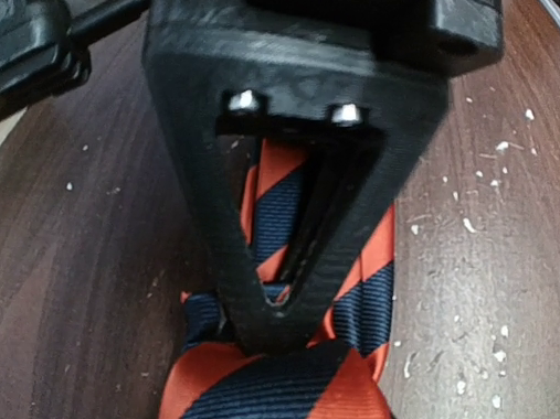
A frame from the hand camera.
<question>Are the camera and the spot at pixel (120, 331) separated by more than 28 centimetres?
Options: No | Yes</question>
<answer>No</answer>
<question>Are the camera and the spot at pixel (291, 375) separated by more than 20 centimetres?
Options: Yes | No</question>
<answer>No</answer>
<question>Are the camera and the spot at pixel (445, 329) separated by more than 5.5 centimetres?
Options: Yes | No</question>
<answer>Yes</answer>
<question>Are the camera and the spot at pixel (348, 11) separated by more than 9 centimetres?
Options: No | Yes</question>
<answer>No</answer>
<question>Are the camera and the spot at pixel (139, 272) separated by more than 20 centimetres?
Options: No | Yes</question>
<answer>No</answer>
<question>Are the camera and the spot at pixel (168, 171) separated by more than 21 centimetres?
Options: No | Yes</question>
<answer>No</answer>
